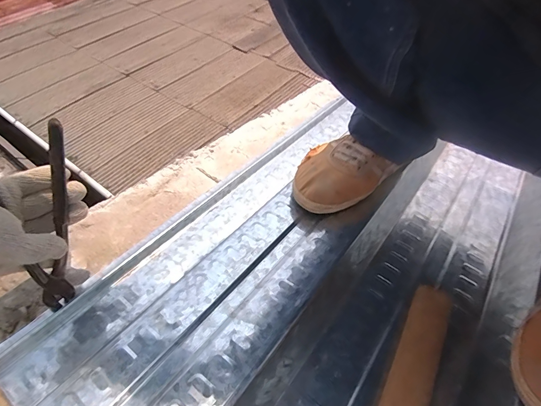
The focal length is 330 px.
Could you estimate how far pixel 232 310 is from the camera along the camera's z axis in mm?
343

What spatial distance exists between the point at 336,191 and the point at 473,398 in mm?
261

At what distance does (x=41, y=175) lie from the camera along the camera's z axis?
0.33 m

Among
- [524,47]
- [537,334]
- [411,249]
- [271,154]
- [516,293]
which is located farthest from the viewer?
[271,154]

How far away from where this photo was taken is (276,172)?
0.59 m

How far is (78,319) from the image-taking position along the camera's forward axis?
374mm

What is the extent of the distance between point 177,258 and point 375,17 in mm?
356

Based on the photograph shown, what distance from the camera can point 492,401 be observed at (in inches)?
13.08

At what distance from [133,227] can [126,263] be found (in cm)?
6.6

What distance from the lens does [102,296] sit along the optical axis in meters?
0.40

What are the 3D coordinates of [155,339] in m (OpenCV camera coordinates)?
(-0.112, 0.132, 0.313)

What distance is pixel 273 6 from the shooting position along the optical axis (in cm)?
24.7

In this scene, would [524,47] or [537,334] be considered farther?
[537,334]

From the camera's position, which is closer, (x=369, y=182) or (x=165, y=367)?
(x=165, y=367)

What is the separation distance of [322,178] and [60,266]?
0.34 metres

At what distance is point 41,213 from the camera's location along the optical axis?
33.6 cm

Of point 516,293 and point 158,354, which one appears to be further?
point 516,293

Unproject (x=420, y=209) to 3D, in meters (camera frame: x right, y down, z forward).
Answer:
(0.244, 0.011, 0.555)

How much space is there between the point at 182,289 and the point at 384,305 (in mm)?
251

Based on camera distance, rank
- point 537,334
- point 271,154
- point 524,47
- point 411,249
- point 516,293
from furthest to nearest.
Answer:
point 271,154
point 411,249
point 516,293
point 537,334
point 524,47

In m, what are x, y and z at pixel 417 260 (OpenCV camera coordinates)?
(0.208, 0.082, 0.482)

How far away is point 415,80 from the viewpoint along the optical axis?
0.32 metres

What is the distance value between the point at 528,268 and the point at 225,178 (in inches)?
17.53
